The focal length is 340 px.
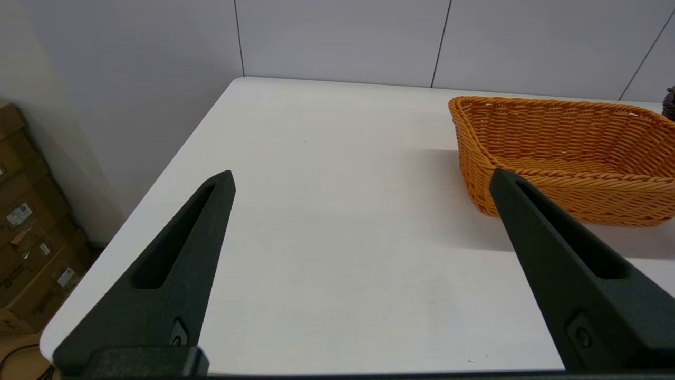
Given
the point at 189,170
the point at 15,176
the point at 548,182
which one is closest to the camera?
the point at 548,182

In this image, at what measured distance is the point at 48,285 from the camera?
40.78 inches

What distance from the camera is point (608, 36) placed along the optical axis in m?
0.65

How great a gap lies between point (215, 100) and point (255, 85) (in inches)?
5.23

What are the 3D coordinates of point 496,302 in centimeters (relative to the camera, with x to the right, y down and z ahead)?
(14.7, 10.3, 32.4)

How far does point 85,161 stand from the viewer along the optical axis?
0.96 metres

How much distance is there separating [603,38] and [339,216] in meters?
0.65

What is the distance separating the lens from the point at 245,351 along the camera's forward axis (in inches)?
10.73

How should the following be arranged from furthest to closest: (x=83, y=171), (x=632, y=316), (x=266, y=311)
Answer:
1. (x=83, y=171)
2. (x=266, y=311)
3. (x=632, y=316)

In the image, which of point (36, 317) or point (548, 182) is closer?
point (548, 182)

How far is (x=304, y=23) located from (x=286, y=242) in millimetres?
465

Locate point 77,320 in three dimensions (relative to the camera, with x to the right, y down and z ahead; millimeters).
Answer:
(-215, 102, 273)

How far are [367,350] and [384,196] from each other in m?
0.20

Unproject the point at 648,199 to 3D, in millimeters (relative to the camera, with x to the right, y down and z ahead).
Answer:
(330, 5, 363)

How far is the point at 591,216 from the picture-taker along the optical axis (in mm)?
394

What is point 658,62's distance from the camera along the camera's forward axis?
2.229 feet

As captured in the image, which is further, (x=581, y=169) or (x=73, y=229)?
(x=73, y=229)

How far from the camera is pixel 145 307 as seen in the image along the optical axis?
0.224ft

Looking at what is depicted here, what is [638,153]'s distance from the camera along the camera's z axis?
0.46m

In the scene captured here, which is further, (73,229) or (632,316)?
(73,229)

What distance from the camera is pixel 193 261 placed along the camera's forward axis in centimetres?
8.4

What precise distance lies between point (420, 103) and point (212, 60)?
42.8 centimetres

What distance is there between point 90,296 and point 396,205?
32.4 centimetres
